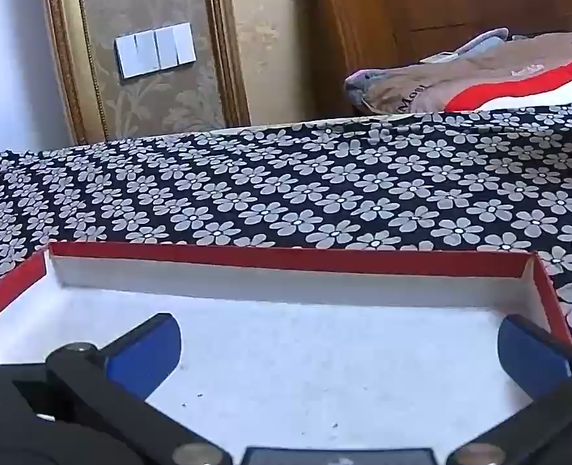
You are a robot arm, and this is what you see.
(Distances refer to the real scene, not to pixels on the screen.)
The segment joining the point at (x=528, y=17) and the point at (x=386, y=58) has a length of 0.820 metres.
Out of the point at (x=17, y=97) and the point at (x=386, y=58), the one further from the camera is the point at (x=386, y=58).
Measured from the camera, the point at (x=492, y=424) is 0.184 metres away.
